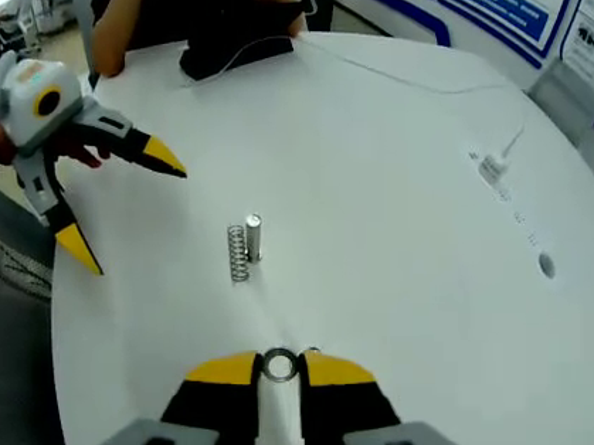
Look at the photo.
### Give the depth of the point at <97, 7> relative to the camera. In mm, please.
426 mm

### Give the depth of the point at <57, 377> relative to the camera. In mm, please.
173 mm

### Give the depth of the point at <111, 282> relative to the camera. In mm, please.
236 mm

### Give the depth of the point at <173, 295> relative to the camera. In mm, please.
241 mm

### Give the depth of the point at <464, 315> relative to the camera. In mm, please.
264 mm

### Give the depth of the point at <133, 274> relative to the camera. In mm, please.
245 mm

